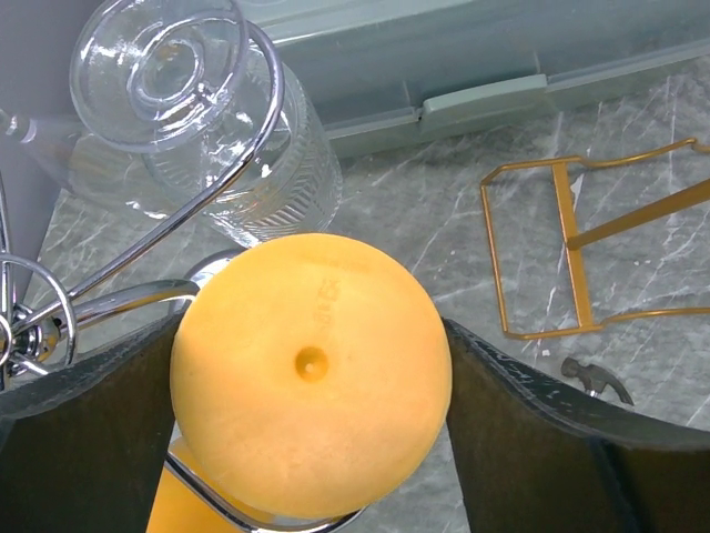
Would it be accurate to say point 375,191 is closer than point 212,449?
No

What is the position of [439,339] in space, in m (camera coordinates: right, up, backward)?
(0.021, -0.019, -0.124)

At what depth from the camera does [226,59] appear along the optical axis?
13.4 cm

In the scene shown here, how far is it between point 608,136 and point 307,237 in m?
0.452

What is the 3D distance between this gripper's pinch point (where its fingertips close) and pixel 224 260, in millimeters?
329

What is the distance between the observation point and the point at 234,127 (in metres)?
0.140

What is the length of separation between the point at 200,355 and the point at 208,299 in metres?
0.014

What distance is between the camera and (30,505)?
6.8 cm

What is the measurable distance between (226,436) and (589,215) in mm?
449

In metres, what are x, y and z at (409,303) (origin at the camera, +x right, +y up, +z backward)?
(0.014, -0.009, -0.122)

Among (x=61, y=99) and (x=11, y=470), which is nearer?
(x=11, y=470)

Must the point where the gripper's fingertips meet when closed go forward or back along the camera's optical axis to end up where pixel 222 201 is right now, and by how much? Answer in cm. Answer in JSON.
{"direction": "forward", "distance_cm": 1.9}

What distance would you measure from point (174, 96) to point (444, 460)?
412mm

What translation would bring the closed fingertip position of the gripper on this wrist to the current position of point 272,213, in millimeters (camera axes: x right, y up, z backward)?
(-20, 39, -42)

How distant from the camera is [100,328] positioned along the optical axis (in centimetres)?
46.6

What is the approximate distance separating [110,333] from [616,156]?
528mm

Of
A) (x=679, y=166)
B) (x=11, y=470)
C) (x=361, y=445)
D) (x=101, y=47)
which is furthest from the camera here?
(x=679, y=166)

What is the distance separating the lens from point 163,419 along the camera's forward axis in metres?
0.122

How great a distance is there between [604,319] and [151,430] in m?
0.432

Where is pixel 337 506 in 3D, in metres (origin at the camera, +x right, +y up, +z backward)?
(-0.004, -0.057, -0.112)

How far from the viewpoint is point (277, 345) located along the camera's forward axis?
0.114 metres

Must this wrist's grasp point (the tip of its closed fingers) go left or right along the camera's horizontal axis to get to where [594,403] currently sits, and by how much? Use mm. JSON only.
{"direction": "right", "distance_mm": 55}

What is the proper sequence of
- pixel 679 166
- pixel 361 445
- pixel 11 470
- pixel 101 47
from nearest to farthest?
pixel 11 470 < pixel 361 445 < pixel 101 47 < pixel 679 166

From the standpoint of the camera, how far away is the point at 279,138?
156mm

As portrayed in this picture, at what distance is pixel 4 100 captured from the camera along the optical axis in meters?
0.415

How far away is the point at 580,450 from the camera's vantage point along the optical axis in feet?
0.203

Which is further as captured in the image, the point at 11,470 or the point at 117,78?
the point at 117,78
